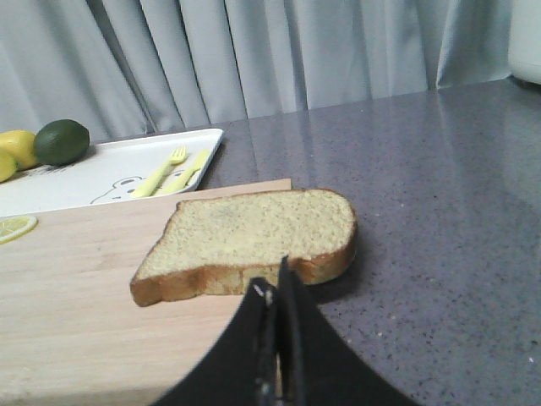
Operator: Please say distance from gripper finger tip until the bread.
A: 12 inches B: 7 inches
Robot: B
